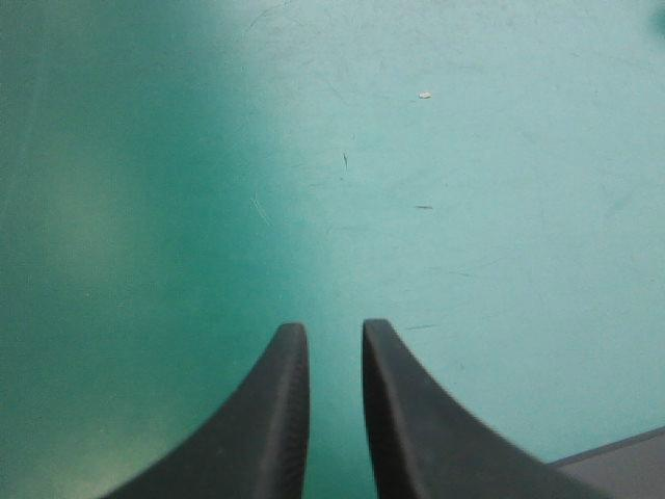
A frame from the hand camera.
What's the straight distance from the spot at pixel (592, 262) over to the spot at pixel (239, 475) (meters)? Leave out the unit. -> 0.229
Quick one: depth of the spot at pixel (471, 425) (meters)? Leave out the unit. -> 0.075
The spot at pixel (487, 128): less than 0.38 metres from camera? (Y/N) -> Y
Who's closer to the camera, the spot at pixel (592, 262) or the spot at pixel (239, 475)? -> spot at pixel (239, 475)
depth from camera for the spot at pixel (398, 46)
In meters, please. Leave out the unit. -> 0.301
